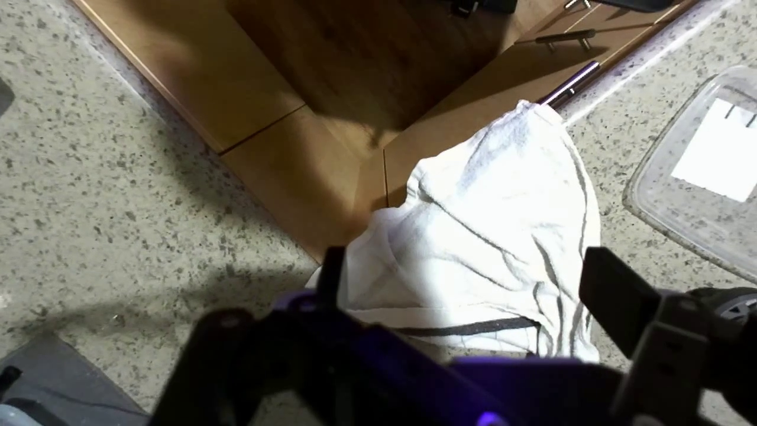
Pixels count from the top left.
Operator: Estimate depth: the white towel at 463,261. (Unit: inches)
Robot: 17.8 inches.
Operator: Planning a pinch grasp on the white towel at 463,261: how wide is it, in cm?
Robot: 22.8 centimetres.
